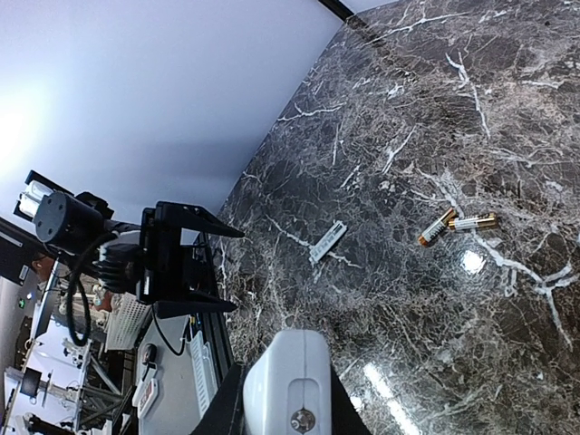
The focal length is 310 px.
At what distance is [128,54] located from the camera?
62.9 cm

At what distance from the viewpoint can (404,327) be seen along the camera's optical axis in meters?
0.241

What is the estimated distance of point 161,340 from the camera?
767mm

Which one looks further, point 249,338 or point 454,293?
point 249,338

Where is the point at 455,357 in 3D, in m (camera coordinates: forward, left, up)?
(0.191, -0.130, -0.104)

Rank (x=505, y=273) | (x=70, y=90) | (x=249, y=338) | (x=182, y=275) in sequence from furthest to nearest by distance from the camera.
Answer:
(x=70, y=90) > (x=249, y=338) > (x=182, y=275) > (x=505, y=273)

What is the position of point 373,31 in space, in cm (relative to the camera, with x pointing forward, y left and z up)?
(53.6, -18.9, 38.0)

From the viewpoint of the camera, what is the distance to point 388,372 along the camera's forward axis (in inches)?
9.13

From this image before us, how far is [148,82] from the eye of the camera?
0.671m

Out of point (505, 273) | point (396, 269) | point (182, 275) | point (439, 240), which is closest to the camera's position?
point (505, 273)

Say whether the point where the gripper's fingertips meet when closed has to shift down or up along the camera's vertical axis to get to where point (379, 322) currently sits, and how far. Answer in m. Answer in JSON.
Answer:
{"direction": "down", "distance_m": 0.044}

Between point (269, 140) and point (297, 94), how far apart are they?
0.445ft

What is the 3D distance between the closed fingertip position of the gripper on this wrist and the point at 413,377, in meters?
0.175

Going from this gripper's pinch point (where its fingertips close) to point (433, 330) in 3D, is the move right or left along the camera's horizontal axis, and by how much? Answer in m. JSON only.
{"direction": "right", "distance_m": 0.122}

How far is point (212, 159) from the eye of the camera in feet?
2.595

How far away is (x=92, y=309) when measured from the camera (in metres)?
1.257

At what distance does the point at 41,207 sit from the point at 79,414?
342.2 cm

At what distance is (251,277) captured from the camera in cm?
50.7

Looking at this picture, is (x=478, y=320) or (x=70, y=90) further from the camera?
(x=70, y=90)

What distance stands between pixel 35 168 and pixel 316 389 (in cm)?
90.9

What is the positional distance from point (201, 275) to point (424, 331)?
1.730 ft

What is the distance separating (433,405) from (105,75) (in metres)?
0.862

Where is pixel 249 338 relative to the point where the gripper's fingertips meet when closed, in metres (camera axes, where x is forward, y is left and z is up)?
(0.339, 0.047, -0.125)

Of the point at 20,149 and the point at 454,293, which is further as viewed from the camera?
the point at 20,149

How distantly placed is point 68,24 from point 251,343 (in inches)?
32.86

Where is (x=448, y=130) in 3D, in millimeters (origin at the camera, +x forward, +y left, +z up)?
(290, -178, 94)

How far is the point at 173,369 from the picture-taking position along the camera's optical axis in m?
0.613
